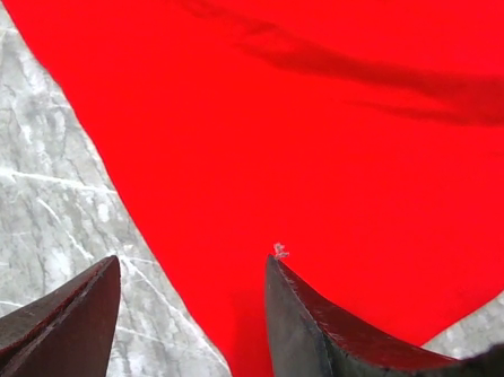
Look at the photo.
### Which direction, left or right, aligns the end effector with the shirt near (344, 93)? Use a full sentence.
The shirt near (344, 93) lies to the gripper's right.

### With 2.1 inches more along my pointing direction, would I still be short of the shirt near (344, 93)? (Y/N)
Y

